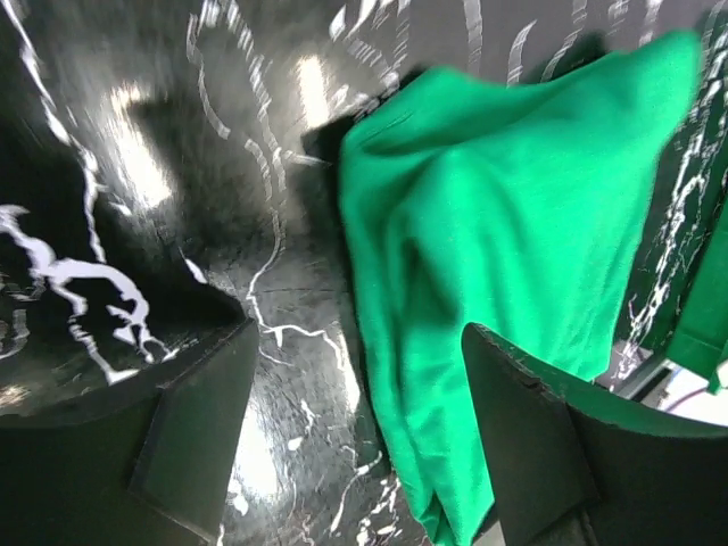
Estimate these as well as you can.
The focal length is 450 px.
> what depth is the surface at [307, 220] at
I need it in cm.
15.1 centimeters.
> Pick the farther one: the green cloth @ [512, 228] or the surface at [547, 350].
The surface at [547, 350].
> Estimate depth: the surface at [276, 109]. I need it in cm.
13.0 centimeters.
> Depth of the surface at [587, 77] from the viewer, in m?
0.195 meters.
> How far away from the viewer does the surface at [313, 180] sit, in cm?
14.7 centimeters.
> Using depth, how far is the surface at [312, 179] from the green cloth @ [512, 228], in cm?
8.6 centimeters.
